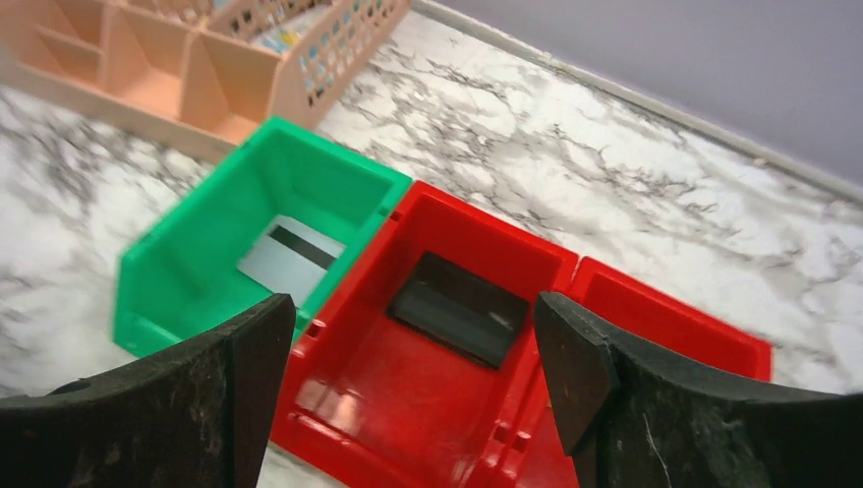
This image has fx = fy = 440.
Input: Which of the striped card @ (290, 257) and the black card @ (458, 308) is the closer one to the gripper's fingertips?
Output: black card
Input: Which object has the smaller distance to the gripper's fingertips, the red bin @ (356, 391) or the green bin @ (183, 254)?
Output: red bin
